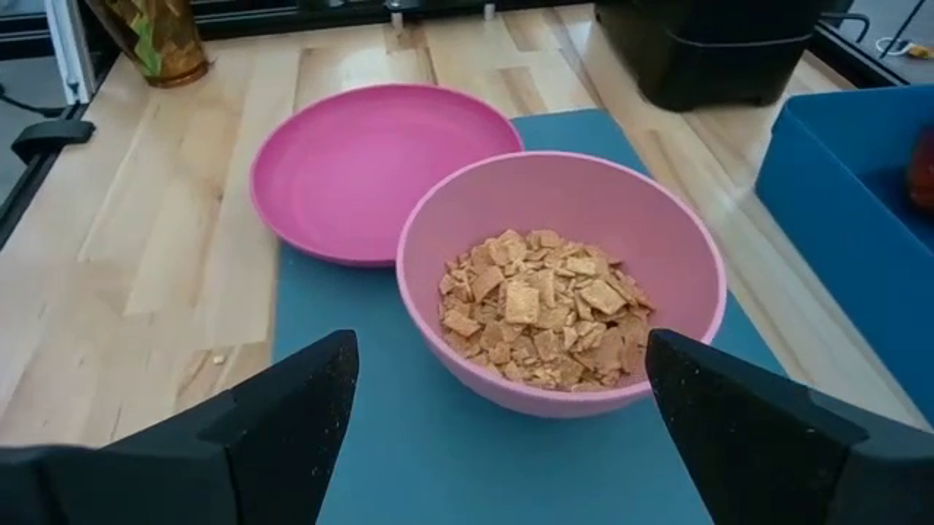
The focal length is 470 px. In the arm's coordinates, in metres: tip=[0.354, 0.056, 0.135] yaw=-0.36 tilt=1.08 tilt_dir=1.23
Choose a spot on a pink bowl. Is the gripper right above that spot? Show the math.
Pink bowl: at (562, 274)
Spot straight below the gripper: (495, 513)
Offset right in the picture ≈ 0.040 m
Offset up in the picture ≈ 0.108 m
Picture right, in the arm's axes = (cos(yaw), sin(yaw)) = (cos(-0.36), sin(-0.36)) = (0.936, -0.352)
Picture up, in the arm's axes = (-sin(yaw), cos(yaw)) = (0.352, 0.936)
Move = offset right × picture right + offset up × picture up = 0.040 × (0.936, -0.352) + 0.108 × (0.352, 0.936) = (0.075, 0.087) m
Target = tip + move = (0.354, 0.056) + (0.075, 0.087) = (0.429, 0.143) m
Length of the move = √(0.075² + 0.087²) = 0.115 m
Lined up (within 0.02 m)? 0.115 ≥ 0.02, so no
